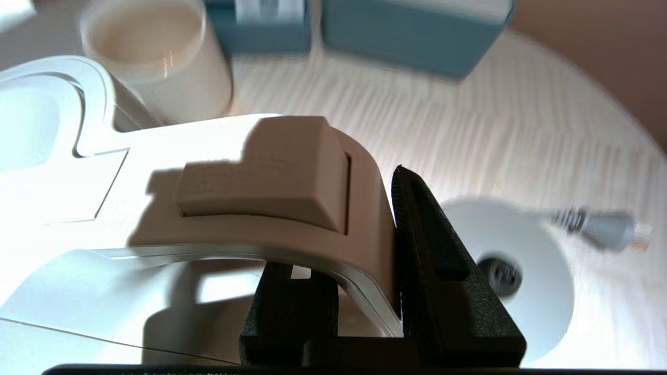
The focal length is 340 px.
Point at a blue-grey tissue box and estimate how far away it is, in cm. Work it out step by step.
Location: (420, 24)
Edge pixels: (323, 39), (495, 39)
Size in pixels = 495 - 323 = 172 px
Physical size ≈ 16.2 cm
Distance = focal length × physical size / size in pixels = 340 × 16.2 / 172 = 32.0 cm
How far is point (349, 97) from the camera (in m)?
0.345
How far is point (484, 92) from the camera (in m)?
0.353
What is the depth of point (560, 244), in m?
0.304
